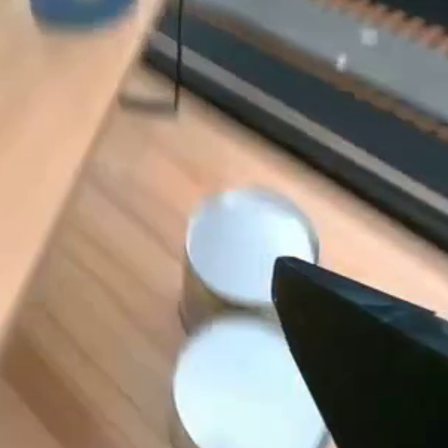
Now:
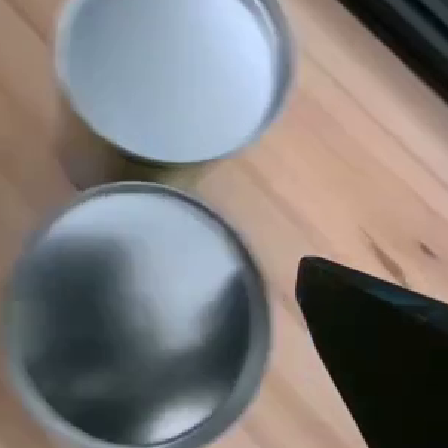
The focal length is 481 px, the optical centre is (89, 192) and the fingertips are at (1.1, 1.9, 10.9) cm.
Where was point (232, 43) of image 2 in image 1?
[284, 238]
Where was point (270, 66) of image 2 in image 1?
[309, 247]
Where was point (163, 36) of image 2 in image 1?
[246, 239]
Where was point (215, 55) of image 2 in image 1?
[276, 246]
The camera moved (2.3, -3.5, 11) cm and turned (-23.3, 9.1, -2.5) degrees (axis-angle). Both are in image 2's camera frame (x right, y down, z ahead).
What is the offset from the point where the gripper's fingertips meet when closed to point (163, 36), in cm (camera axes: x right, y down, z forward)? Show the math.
In image 1: (246, 239)
Lens distortion: small
Without the rotation = (246, 239) rotated by (23.3, -9.1, 2.5) degrees = (171, 45)
Shift in y = 45 - 36 = 9 px, too small to triangulate
Depth by eye ≈ 14.3 cm
Right of the camera = (x - centre x) * depth / focal length = (163 - 89) * 14.3 / 481 = 2.2 cm
Down from the camera = (y - centre y) * depth / focal length = (36 - 192) * 14.3 / 481 = -4.6 cm
From the fingertips = (right, down, depth) - fingertips = (2.2, -4.6, 14.3) - (1.1, 1.9, 10.9) = (1.1, -6.5, 3.4) cm
Would the fingertips close on that exact spot? no
